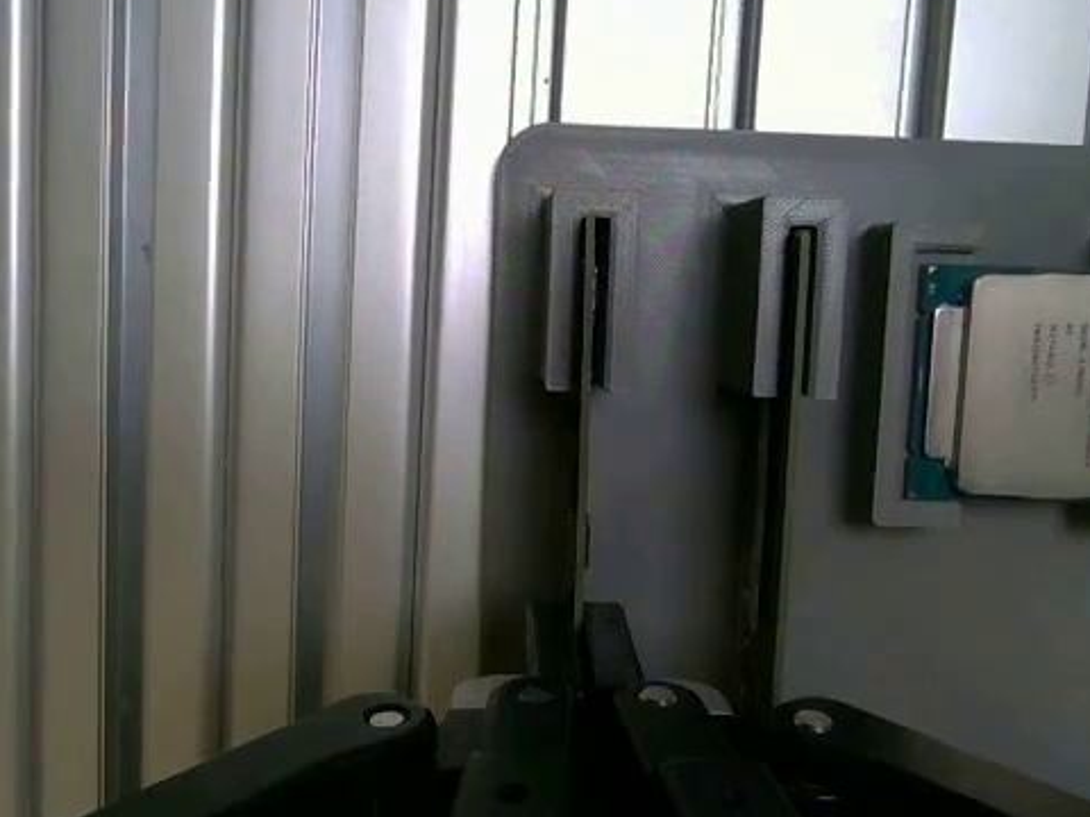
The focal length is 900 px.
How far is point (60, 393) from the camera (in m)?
0.18
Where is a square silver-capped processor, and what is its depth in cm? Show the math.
Location: (1061, 368)
Edge pixels: (1051, 498), (1070, 276)
Size in the image = √((1070 − 1051)² + (498 − 276)²) = 223 px
Actual size ≈ 4.2 cm
Distance from the camera = focal length × actual size / size in the image = 900 × 4.2 / 223 = 17.0 cm
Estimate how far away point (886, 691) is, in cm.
18.4
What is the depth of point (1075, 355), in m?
0.17
